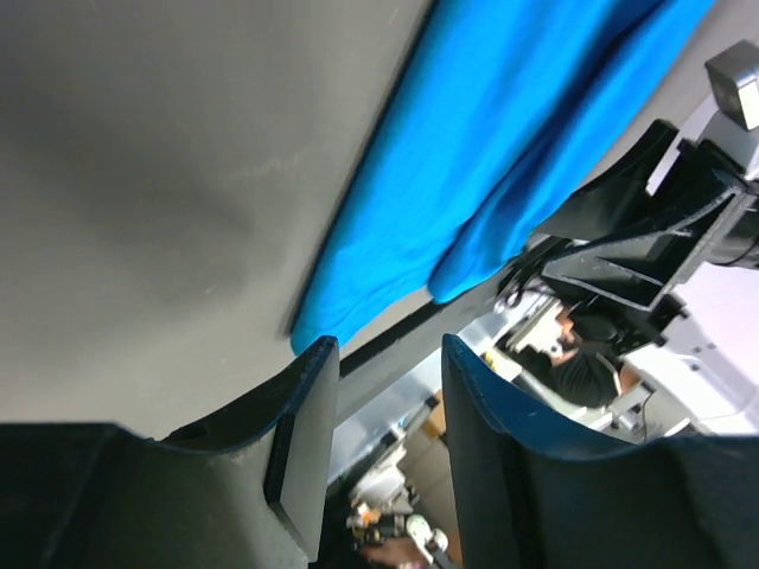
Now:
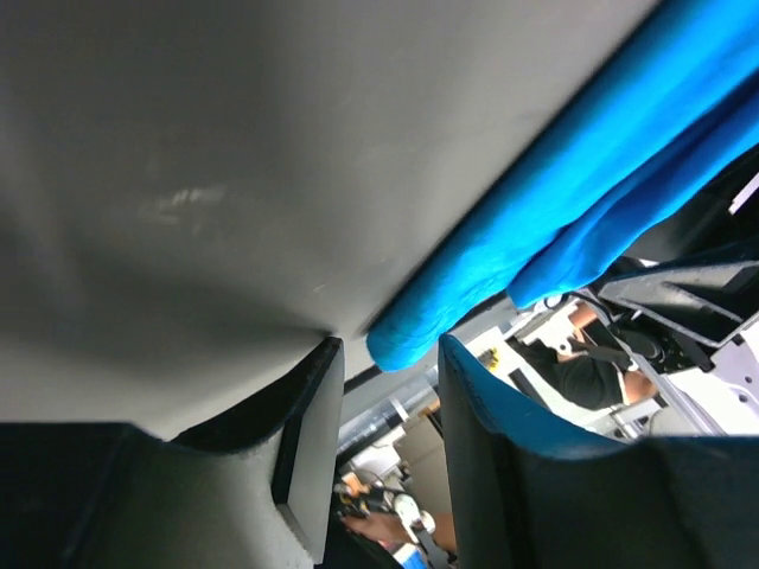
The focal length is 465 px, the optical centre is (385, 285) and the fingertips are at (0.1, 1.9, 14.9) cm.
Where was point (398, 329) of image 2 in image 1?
[307, 325]
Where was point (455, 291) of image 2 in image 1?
[353, 288]
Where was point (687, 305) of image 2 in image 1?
[619, 276]
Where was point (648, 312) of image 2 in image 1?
[586, 286]
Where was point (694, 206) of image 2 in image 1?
[613, 190]
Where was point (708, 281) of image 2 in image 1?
[631, 253]
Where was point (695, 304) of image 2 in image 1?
[625, 274]
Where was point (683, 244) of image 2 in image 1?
[612, 223]
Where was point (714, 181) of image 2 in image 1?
[625, 167]
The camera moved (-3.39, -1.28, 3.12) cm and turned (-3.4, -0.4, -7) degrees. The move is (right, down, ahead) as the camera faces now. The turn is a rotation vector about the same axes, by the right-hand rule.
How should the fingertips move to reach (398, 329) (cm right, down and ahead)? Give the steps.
In image 1: (307, 325)
Lens distortion: small
Without the rotation = (307, 325) rotated by (3.4, 0.4, 7) degrees = (308, 288)
Shift in x = 308 - 398 = -90 px
Pixels from centre = 308 - 385 = -77 px
Depth = (focal length * move right - pixels from centre * move ahead) / shift = (465 * (-3.39) - (-77) * 3.12) / (-90) = (-1576.35 - (-240.24)) / (-90) = -1336.11 / (-90) = 14.8 cm
Right of the camera = (x - centre x) * depth / focal length = (398 - 385) * 14.8 / 465 = 0.4 cm
Down from the camera = (y - centre y) * depth / focal length = (329 - 285) * 14.8 / 465 = 1.4 cm
From the fingertips = (right, down, depth) - fingertips = (0.4, 1.4, 14.8) - (0.1, 1.9, 14.9) = (0.3, -0.5, -0.1) cm
Is that point where the fingertips would close? yes
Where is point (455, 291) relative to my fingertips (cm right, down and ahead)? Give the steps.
In image 1: (353, 288)
Lens distortion: small
Without the rotation = (353, 288) rotated by (3.4, 0.4, 7) degrees = (358, 257)
Shift in x = 358 - 455 = -97 px
Pixels from centre = 358 - 385 = -27 px
Depth = (focal length * move right - pixels from centre * move ahead) / shift = (465 * (-3.39) - (-27) * 3.12) / (-97) = (-1576.35 - (-84.24)) / (-97) = -1492.11 / (-97) = 15.4 cm
Right of the camera = (x - centre x) * depth / focal length = (455 - 385) * 15.4 / 465 = 2.3 cm
Down from the camera = (y - centre y) * depth / focal length = (291 - 285) * 15.4 / 465 = 0.2 cm
From the fingertips = (right, down, depth) - fingertips = (2.3, 0.2, 15.4) - (0.1, 1.9, 14.9) = (2.2, -1.7, 0.5) cm
Is that point where the fingertips would close? no
